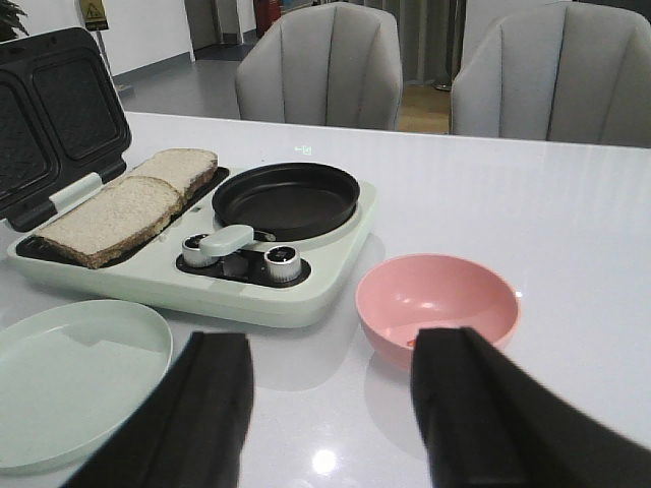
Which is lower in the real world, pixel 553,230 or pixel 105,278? pixel 553,230
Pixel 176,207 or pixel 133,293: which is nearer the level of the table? pixel 133,293
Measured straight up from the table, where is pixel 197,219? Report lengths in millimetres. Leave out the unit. 59
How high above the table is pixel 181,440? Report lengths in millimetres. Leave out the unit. 256
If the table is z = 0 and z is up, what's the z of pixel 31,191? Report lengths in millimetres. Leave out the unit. 92
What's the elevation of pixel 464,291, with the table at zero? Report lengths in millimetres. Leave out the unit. 36
